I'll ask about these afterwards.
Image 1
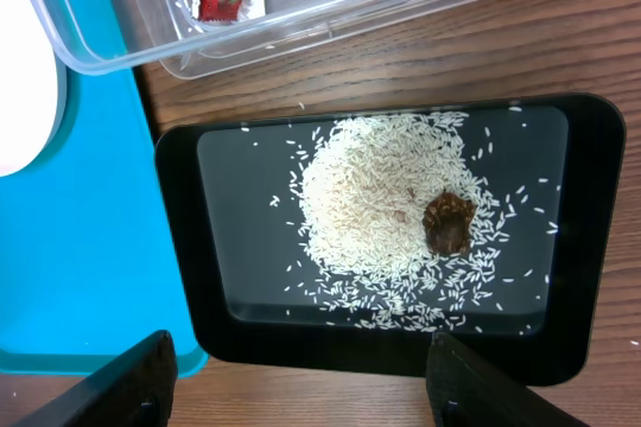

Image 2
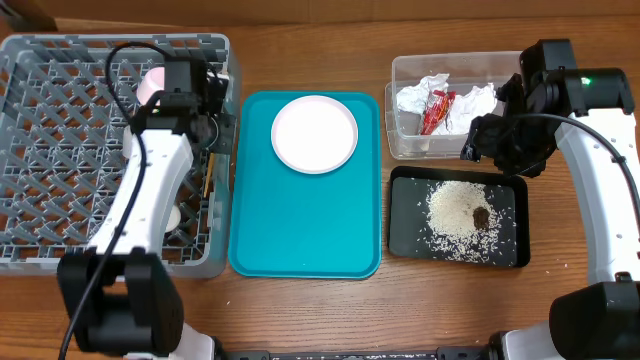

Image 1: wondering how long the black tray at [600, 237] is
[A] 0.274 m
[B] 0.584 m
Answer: [A]
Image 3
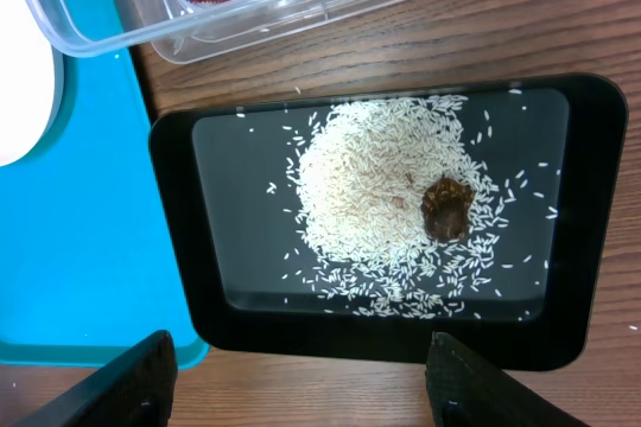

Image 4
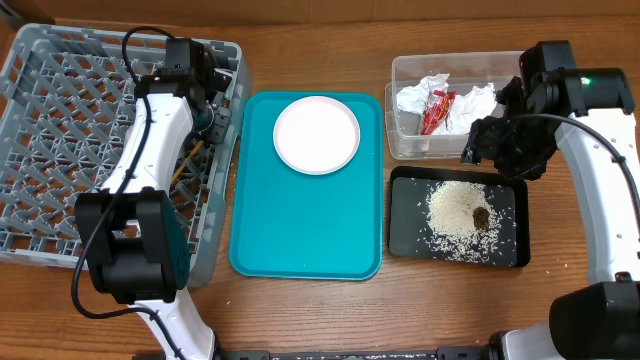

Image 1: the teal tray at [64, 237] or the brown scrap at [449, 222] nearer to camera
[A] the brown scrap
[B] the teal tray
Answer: [A]
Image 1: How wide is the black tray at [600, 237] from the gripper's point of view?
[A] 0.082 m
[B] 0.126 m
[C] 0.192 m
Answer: [C]
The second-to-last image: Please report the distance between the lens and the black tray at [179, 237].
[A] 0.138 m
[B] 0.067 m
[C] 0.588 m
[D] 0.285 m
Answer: [D]
